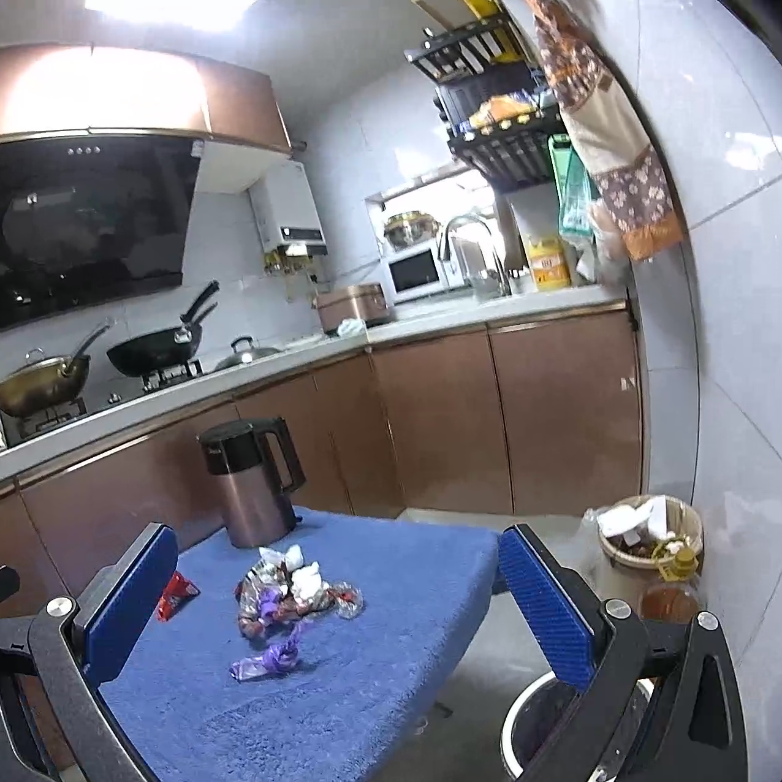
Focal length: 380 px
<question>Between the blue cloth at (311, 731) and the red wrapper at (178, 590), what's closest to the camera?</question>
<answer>blue cloth</answer>
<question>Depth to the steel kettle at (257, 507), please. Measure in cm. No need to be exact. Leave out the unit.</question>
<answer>71</answer>
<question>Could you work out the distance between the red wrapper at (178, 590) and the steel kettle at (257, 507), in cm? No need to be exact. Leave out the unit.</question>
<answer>23</answer>
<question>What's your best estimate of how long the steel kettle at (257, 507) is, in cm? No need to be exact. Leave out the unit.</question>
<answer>25</answer>
